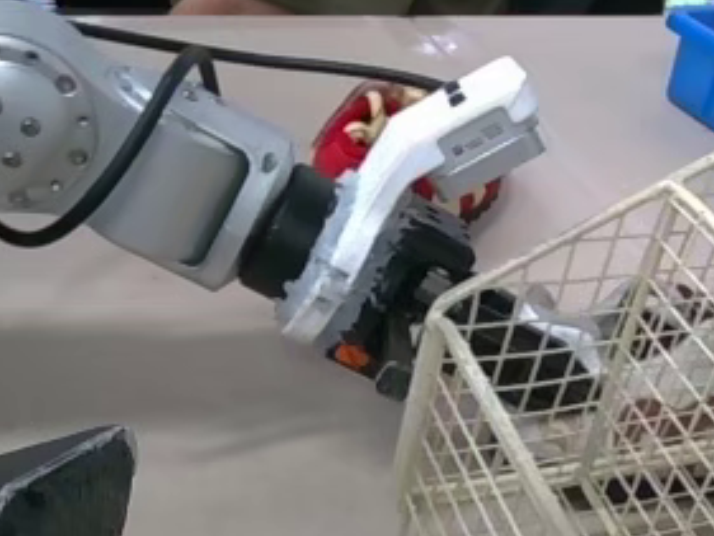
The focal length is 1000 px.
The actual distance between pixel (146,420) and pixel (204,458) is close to three centimetres.
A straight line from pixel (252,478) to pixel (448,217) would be eleven centimetres long.
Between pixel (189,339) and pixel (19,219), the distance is ten centimetres.
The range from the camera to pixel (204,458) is thirty-five centimetres.
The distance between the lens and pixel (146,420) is thirty-six centimetres.
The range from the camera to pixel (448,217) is thirty-five centimetres.
